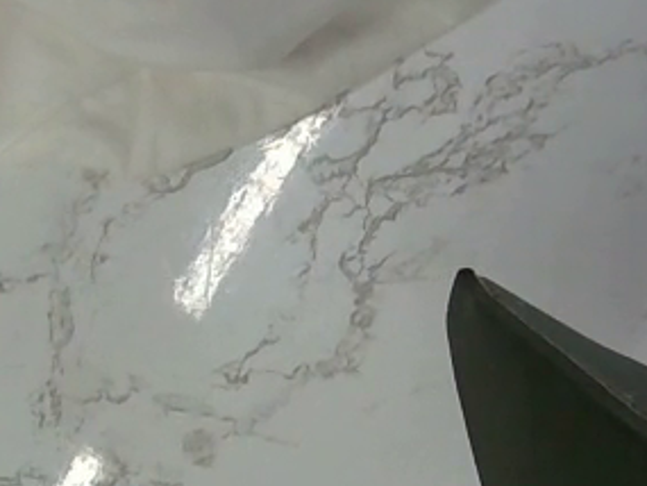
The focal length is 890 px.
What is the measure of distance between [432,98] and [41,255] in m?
0.148

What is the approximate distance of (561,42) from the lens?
0.790 ft

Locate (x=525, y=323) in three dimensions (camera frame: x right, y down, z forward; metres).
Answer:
(0.027, 0.011, 0.124)

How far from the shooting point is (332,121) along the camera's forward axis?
0.871 ft

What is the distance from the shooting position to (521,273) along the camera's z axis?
25.7cm

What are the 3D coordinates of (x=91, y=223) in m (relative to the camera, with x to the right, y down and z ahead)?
(-0.080, -0.007, 0.299)

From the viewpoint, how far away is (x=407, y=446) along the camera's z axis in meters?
0.278

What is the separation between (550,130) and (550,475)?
0.151 meters

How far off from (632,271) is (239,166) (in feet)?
0.382

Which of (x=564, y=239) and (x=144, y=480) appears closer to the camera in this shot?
(x=564, y=239)

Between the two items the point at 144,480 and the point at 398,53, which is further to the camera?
the point at 144,480

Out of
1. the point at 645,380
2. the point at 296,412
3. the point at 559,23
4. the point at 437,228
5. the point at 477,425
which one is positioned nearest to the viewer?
the point at 645,380

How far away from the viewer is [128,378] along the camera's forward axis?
0.306 m

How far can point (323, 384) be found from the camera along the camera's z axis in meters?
0.283

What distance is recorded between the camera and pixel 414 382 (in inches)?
10.76

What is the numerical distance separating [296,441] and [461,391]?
0.482 feet

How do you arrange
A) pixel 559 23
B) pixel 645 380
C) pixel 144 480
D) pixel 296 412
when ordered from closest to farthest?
pixel 645 380, pixel 559 23, pixel 296 412, pixel 144 480

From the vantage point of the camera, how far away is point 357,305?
0.899 ft

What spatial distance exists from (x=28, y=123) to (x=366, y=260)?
0.420ft

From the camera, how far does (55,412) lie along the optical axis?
1.048 ft

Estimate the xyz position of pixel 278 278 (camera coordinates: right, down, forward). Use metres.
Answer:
(-0.015, 0.011, 0.281)
